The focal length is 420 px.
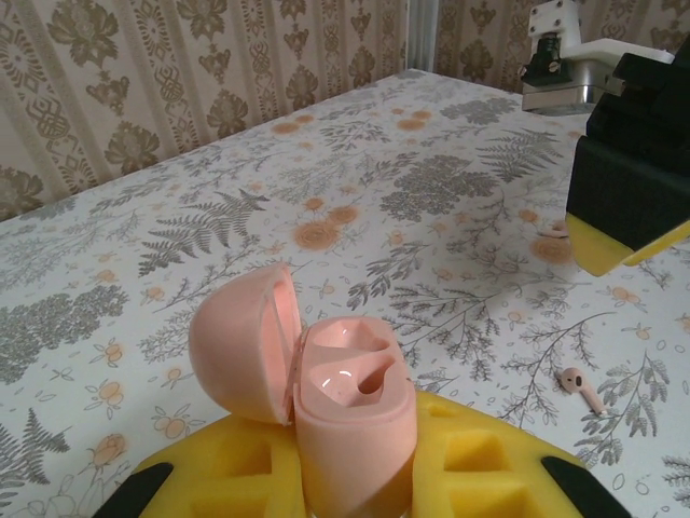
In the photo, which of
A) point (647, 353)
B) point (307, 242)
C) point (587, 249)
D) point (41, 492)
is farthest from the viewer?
point (307, 242)

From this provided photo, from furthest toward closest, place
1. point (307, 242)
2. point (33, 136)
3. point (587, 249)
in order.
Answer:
1. point (33, 136)
2. point (307, 242)
3. point (587, 249)

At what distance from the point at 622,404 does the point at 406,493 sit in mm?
262

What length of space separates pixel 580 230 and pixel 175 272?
1.053 feet

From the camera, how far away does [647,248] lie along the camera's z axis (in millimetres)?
214

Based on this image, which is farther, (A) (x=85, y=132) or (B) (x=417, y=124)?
(B) (x=417, y=124)

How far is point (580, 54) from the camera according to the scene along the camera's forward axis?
218 millimetres

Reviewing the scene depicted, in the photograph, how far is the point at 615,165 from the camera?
0.188 m

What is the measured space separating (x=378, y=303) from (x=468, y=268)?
0.089 meters

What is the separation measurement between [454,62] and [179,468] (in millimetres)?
872

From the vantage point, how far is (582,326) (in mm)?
311

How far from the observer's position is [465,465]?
7.0cm

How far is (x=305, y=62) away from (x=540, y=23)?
502 millimetres

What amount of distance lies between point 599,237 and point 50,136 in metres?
0.533

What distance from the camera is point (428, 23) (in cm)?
77.7

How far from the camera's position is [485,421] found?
0.238 ft

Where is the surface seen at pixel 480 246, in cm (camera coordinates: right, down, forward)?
(12.2, -1.2, 38.8)

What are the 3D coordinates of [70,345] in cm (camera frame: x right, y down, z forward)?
(-21.1, 6.5, 31.6)

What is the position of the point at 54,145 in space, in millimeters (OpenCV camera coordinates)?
(-329, -128, 464)

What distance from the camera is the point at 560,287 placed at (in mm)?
343

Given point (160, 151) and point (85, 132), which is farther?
point (160, 151)

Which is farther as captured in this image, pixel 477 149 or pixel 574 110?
pixel 477 149

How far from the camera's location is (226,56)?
56.4cm
